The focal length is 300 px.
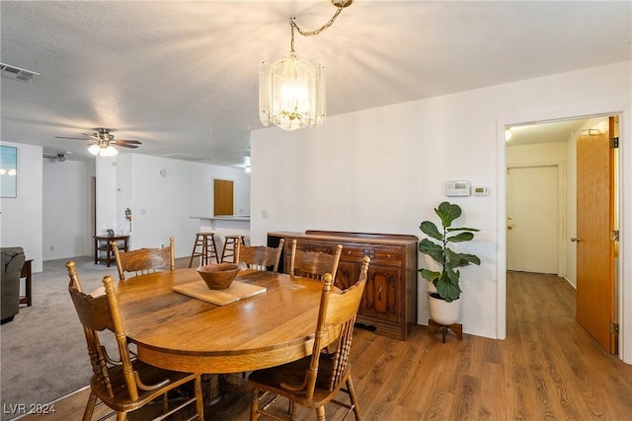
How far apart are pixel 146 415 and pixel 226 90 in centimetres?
274

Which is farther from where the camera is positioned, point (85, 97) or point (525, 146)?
point (525, 146)

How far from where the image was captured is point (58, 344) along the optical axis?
271cm

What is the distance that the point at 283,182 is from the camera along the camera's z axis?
4.27 meters

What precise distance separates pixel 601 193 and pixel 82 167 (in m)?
9.60

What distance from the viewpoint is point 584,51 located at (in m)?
2.28

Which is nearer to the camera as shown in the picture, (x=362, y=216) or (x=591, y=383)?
(x=591, y=383)

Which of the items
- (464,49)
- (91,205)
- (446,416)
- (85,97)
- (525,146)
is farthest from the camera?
(91,205)

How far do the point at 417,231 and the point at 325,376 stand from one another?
7.27 feet

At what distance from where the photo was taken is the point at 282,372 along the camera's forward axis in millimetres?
1458

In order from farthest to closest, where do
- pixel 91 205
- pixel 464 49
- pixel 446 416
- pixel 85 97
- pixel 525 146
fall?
pixel 91 205 > pixel 525 146 > pixel 85 97 > pixel 464 49 > pixel 446 416

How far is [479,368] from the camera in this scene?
2.35m

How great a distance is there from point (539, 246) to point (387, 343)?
4.35 meters

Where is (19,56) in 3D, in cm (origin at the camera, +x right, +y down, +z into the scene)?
(-229, -119, 232)

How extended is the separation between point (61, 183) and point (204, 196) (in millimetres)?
3163

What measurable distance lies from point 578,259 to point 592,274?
453 millimetres

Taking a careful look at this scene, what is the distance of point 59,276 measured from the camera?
528 cm

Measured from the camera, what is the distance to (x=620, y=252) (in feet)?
8.14

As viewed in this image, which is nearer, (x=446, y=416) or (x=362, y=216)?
(x=446, y=416)

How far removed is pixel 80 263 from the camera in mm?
6402

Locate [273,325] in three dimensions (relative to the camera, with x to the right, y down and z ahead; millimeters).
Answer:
(-184, 495, 1292)

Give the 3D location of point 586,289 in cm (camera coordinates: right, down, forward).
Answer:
(271, 79, 303)

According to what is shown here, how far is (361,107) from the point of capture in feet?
11.6
